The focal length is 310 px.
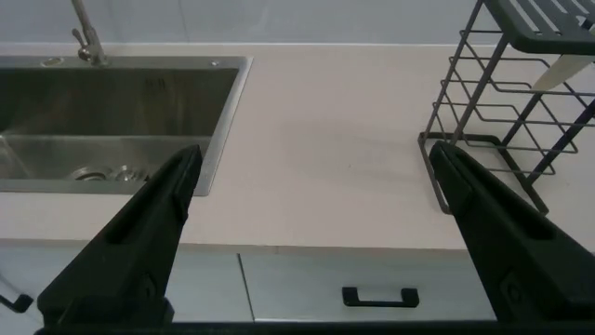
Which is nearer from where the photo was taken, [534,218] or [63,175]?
[534,218]

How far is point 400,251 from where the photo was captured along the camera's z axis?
1.092 feet

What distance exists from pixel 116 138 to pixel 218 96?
10.86 inches

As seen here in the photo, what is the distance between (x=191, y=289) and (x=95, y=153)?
456mm

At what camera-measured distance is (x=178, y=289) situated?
430 millimetres

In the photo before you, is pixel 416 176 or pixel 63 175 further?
pixel 63 175

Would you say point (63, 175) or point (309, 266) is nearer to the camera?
point (309, 266)

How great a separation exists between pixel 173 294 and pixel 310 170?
0.271m

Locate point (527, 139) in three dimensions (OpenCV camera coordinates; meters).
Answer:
(0.363, -0.051, 0.479)

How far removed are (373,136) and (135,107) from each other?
54.2cm

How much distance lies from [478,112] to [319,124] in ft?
0.850

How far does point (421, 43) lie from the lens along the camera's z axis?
2.524 feet

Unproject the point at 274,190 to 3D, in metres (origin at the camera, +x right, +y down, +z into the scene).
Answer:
(-0.031, 0.024, 0.391)

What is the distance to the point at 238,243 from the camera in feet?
1.091

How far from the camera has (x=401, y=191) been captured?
1.287ft

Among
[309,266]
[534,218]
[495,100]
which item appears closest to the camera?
[534,218]

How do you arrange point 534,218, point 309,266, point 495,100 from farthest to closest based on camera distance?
point 495,100, point 309,266, point 534,218

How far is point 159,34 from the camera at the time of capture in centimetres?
73.9

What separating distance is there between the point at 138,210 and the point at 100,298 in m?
0.030

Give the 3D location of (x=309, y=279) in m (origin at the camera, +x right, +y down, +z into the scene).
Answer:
(0.014, 0.143, 0.401)

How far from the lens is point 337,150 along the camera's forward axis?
45.0 cm

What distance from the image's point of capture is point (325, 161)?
0.432m

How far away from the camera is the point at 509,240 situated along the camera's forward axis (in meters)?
0.081
